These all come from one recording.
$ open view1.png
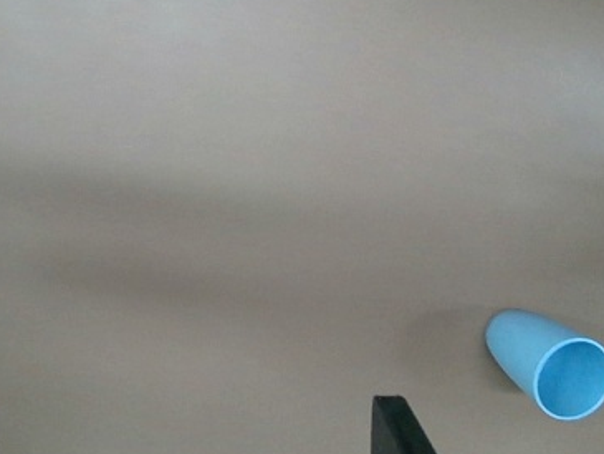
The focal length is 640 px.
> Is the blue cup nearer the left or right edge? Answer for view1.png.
right
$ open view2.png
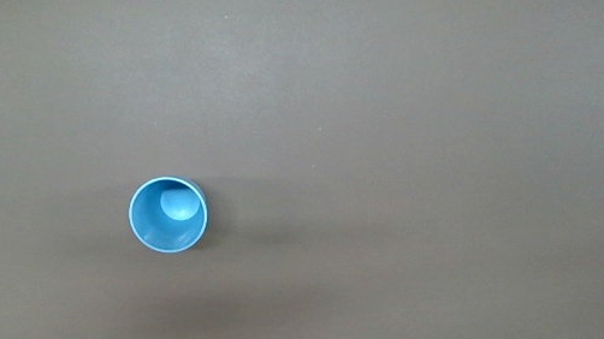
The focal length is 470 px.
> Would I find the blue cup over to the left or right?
left
